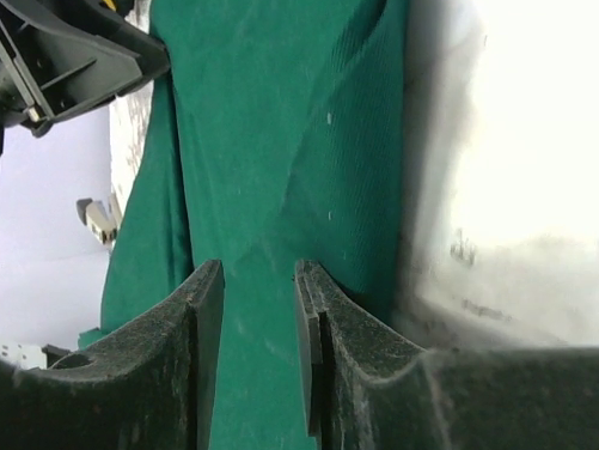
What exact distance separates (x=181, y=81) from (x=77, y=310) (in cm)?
83.9

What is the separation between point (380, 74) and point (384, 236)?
41 millimetres

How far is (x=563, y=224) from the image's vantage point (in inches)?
3.24

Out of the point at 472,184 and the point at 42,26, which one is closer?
the point at 472,184

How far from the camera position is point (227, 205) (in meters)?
0.25

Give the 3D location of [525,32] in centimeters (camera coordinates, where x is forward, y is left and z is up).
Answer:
(8.5, -4.1, 3.5)

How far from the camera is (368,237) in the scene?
0.13 metres

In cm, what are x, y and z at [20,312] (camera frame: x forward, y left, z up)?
(92.3, 56.0, -17.7)

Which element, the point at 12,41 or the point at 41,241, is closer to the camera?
the point at 12,41

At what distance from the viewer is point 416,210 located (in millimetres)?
116

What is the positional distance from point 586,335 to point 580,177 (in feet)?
0.09

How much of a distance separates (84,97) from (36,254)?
68.4cm

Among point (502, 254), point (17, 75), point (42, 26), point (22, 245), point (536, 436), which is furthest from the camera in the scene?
point (22, 245)

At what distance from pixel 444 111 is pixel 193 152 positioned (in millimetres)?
222

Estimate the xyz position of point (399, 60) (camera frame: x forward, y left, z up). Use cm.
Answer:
(11.5, -2.5, 4.0)

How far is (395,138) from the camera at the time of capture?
12.1 cm

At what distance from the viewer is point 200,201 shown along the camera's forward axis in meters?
0.29

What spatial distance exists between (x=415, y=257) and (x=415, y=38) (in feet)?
0.17

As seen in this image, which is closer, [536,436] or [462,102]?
[536,436]

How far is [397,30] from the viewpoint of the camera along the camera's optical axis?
0.367ft

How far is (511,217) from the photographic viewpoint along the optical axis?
92 mm

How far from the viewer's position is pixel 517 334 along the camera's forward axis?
0.303 feet

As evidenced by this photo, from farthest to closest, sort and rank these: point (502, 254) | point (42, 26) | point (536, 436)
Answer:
point (42, 26), point (502, 254), point (536, 436)
